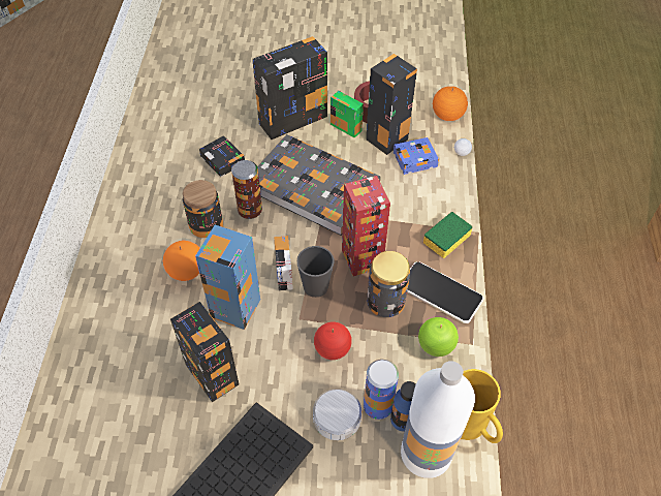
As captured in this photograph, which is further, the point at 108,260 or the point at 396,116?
the point at 396,116

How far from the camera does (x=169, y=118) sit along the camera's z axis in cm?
171.9

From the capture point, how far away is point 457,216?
150.7cm

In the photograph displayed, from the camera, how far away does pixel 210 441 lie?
1.247 m

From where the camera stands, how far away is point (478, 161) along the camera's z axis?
9.277 feet

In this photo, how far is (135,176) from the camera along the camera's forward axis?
63.35 inches

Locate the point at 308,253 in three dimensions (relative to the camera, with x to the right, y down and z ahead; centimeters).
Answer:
(-4.3, 1.1, 139.2)

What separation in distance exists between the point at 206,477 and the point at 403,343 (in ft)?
1.422

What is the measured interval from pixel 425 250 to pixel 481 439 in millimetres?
412

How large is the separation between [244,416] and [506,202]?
1.725 meters

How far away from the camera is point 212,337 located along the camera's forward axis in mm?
1177

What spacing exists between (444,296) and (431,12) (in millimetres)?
923

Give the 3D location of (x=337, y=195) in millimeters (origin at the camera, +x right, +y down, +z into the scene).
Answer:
(14, -112, 1542)

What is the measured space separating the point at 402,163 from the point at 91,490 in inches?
35.89

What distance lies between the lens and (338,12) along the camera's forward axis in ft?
6.449

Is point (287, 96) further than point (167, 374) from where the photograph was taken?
Yes

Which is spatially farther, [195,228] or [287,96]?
[287,96]

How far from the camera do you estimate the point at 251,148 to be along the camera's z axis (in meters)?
1.662

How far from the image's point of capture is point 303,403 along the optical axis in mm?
1290

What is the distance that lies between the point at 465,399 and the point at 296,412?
37.0 centimetres

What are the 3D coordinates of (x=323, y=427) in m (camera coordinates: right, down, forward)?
(-0.011, 0.306, 1.228)

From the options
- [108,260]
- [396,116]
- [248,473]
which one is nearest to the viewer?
[248,473]

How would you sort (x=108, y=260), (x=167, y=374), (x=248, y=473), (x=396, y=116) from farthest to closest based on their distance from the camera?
(x=396, y=116) → (x=108, y=260) → (x=167, y=374) → (x=248, y=473)
